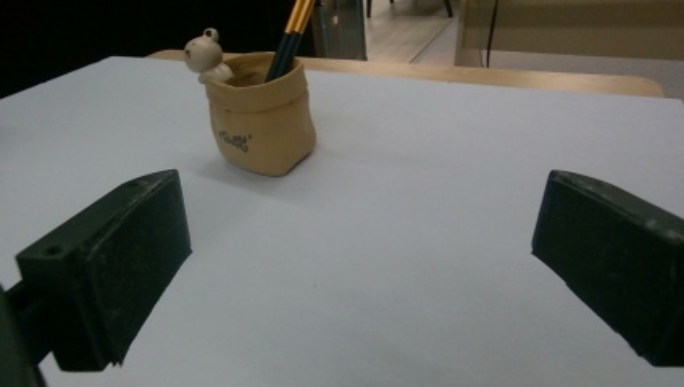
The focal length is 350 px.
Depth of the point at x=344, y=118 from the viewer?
Its depth is about 0.347 m.
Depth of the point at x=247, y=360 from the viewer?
Its depth is about 0.166 m.
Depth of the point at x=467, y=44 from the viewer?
Its depth is about 1.431 m.
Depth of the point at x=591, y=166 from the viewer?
Its depth is about 0.244 m.
